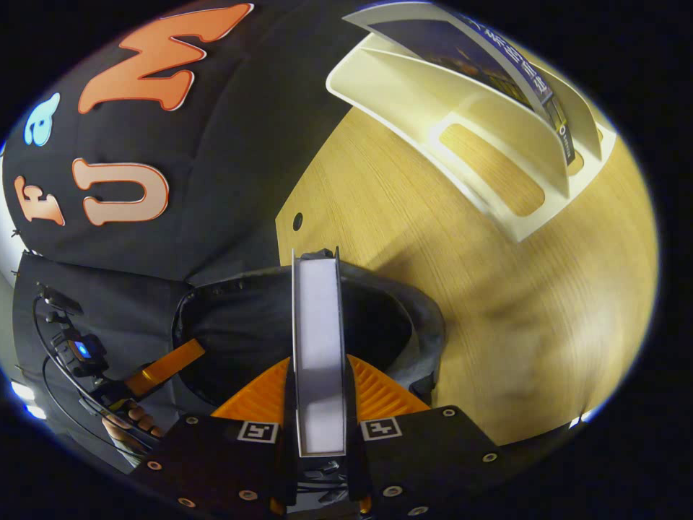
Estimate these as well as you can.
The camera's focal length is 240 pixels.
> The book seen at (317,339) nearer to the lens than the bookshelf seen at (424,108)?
yes
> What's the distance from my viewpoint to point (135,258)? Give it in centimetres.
66.0 centimetres
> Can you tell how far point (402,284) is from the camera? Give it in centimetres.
34.2 centimetres
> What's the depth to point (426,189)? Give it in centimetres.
32.9 centimetres
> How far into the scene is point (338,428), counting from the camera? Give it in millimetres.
109 millimetres
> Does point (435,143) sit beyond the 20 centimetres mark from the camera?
yes
